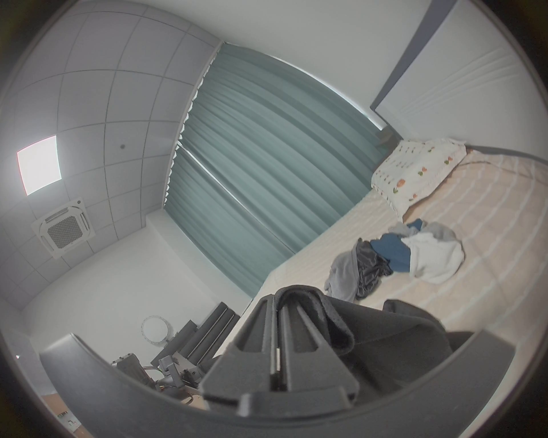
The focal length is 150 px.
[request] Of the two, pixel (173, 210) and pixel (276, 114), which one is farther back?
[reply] pixel (173, 210)
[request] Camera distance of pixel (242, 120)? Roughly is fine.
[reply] about 152 centimetres
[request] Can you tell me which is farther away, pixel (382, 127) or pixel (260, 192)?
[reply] pixel (260, 192)
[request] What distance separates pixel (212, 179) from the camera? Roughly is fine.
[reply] about 201 centimetres
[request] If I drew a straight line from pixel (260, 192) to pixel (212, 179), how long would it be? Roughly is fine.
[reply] about 79 centimetres
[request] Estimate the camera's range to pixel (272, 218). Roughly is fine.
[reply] about 188 centimetres
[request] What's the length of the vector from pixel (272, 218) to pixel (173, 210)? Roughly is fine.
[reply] about 228 centimetres
